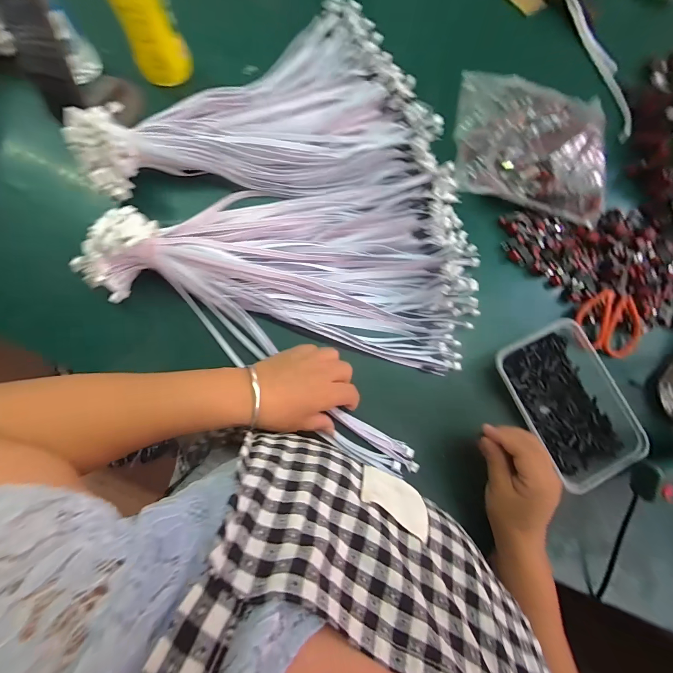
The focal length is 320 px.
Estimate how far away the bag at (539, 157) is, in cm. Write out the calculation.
Edge pixels: (463, 71), (593, 223)
Actual size ~ 25.6 cm
Size in the image = sqrt((593 - 463)**2 + (223 - 71)**2) = 200 px
Depth = focal length * actual size / size in the image = 320 * 25.6 / 200 = 41.0 cm
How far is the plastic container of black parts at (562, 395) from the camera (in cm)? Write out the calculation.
Edge pixels: (528, 336), (614, 477)
Actual size ~ 18.5 cm
Size in the image = sqrt((614 - 528)**2 + (477 - 336)**2) = 165 px
Depth = focal length * actual size / size in the image = 320 * 18.5 / 165 = 35.9 cm
